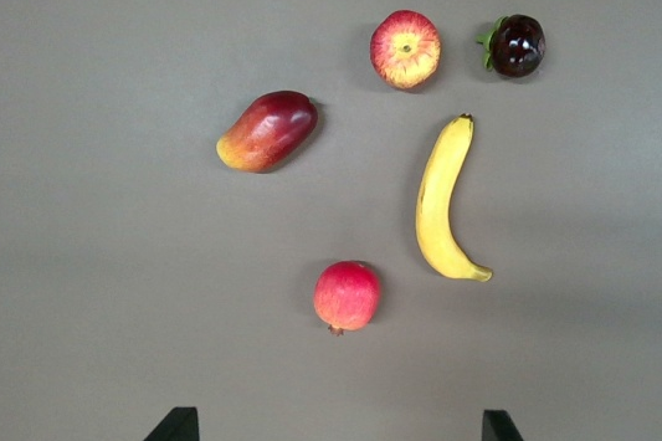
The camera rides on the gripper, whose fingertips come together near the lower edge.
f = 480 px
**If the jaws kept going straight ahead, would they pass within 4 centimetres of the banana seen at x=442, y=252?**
No.

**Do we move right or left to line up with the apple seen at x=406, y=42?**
right

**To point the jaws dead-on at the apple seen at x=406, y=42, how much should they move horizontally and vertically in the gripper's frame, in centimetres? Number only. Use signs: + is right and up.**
[4.6, 24.4]

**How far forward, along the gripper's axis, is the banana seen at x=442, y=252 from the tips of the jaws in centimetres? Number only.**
38.8

